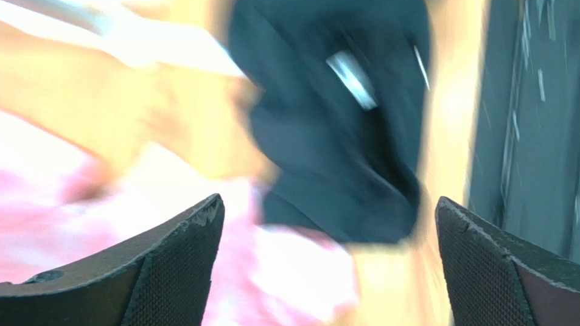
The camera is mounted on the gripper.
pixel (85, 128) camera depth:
22.2 in
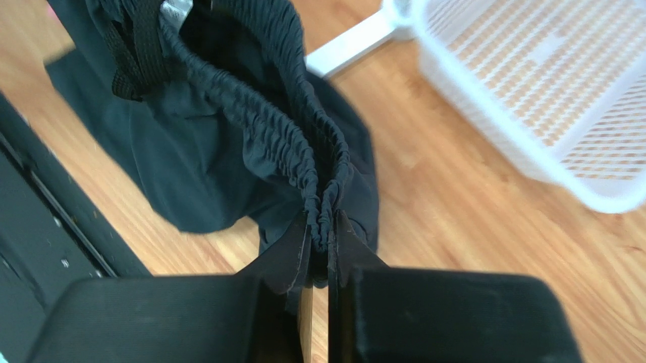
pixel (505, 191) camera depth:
14.8 in
